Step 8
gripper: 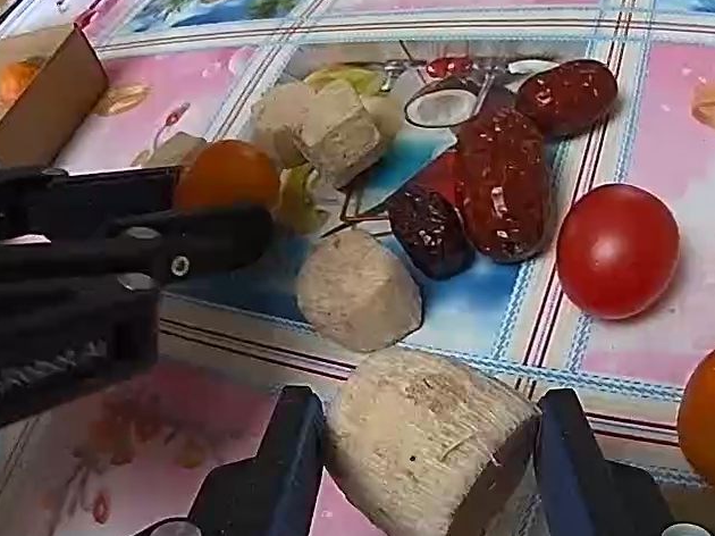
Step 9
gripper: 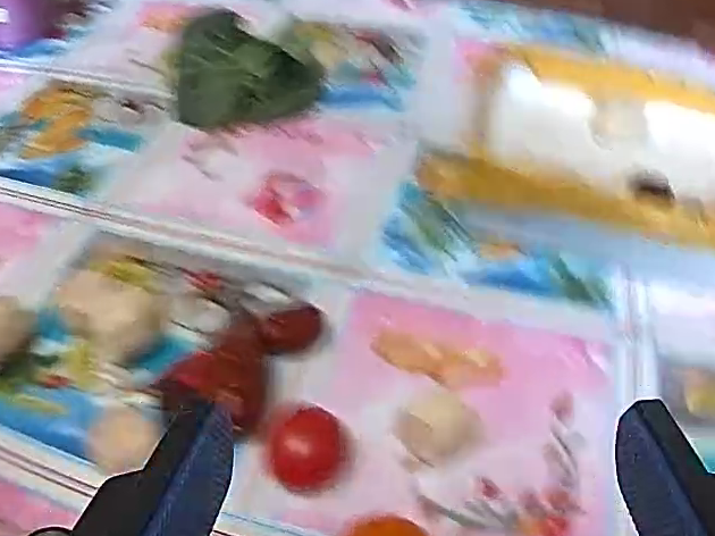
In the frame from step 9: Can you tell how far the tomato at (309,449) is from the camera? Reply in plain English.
Looks like 231 mm.
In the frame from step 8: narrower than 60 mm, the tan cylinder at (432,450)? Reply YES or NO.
YES
